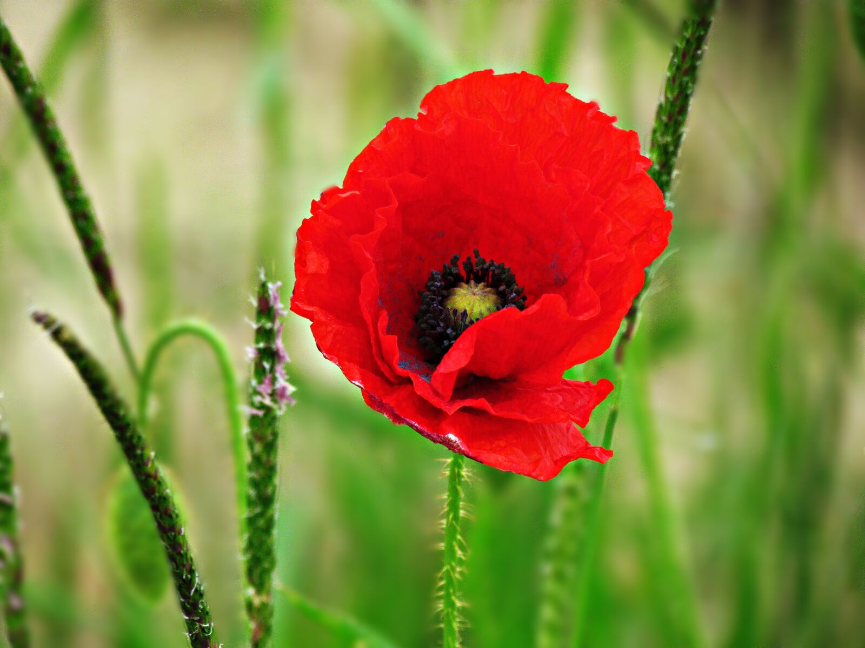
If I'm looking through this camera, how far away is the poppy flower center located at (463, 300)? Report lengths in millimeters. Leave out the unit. 264
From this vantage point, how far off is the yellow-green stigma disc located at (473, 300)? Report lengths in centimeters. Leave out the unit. 26.7
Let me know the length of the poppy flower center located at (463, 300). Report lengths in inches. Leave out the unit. 0.8
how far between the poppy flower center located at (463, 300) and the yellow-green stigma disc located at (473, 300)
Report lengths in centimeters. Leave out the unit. 0.4
